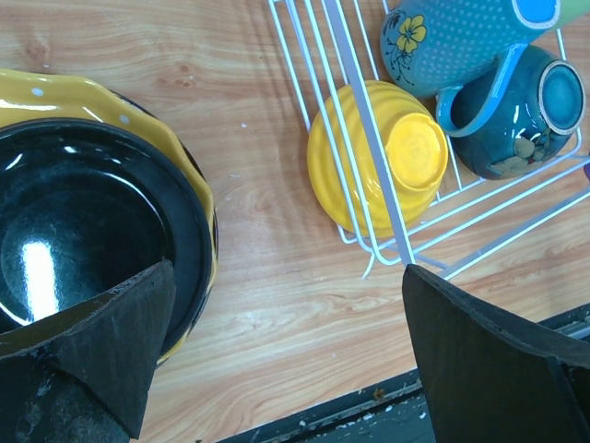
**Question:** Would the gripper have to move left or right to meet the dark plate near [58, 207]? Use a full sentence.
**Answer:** The side of the gripper that the dark plate near [58, 207] is on is the left.

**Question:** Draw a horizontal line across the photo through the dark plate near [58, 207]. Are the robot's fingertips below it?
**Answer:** Yes.

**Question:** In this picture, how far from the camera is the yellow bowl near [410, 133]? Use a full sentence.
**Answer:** The camera is separated from the yellow bowl near [410, 133] by 27.9cm.

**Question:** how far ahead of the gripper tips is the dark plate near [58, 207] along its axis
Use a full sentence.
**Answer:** The axial distance from the jaws to the dark plate near [58, 207] is 7.1cm.

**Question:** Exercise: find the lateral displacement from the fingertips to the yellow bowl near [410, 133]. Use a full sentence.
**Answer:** The lateral offset of the yellow bowl near [410, 133] from the gripper fingertips is 8.4cm right.

